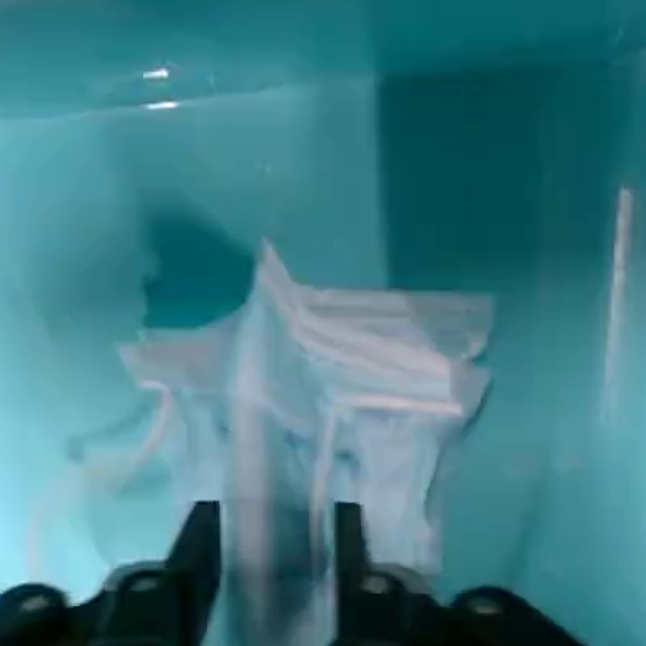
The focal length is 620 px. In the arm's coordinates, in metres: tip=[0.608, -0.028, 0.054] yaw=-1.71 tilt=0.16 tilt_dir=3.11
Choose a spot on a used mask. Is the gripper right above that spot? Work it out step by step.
Used mask: pixel (358, 376)
Going straight down, the gripper lands at: (278, 535)
Error right in the picture ≈ 0.022 m
Error up in the picture ≈ 0.031 m
Picture right, in the arm's axes = (cos(yaw), sin(yaw)) = (cos(-1.71), sin(-1.71)) = (-0.139, -0.990)
Picture up, in the arm's axes = (-sin(yaw), cos(yaw)) = (0.990, -0.139)
Move = error right × picture right + error up × picture up = 0.022 × (-0.139, -0.990) + 0.031 × (0.990, -0.139) = (0.028, -0.026) m
New position = tip + move = (0.608, -0.028) + (0.028, -0.026) = (0.636, -0.054) m
Length of the move = √(0.028² + (-0.026)²) = 0.038 m
Lined up (within 0.02 m)? 0.038 ≥ 0.02, so no
